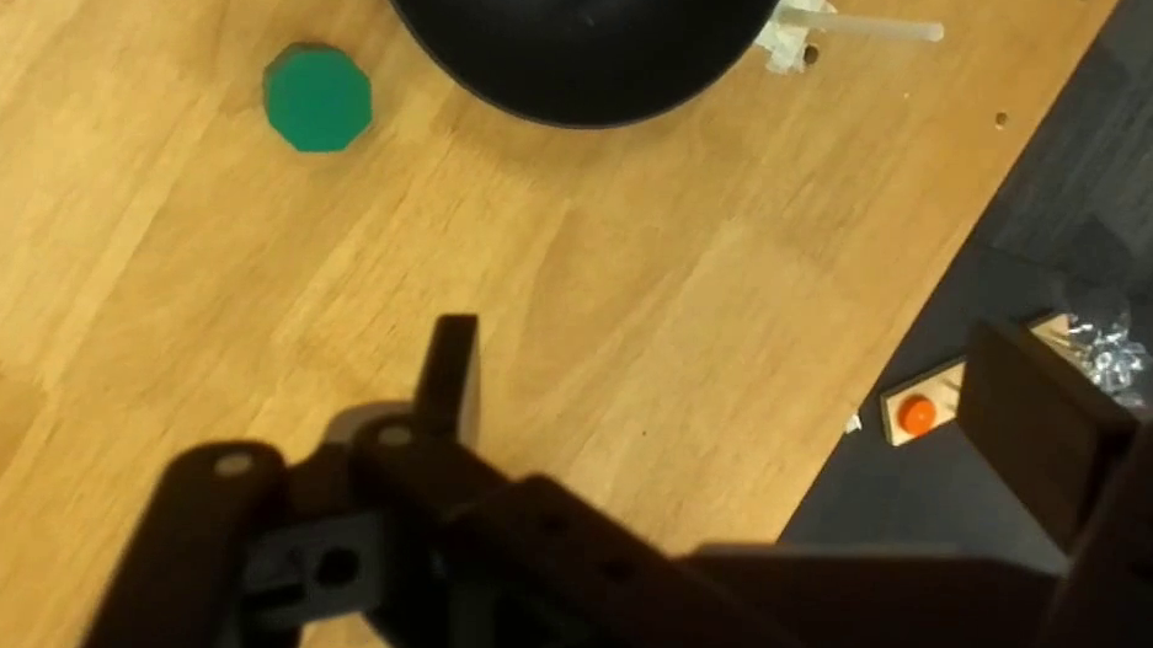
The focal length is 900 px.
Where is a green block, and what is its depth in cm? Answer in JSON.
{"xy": [318, 85], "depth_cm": 33.1}
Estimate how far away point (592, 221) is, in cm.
42.7
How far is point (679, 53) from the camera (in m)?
0.374
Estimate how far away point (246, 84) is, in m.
0.360
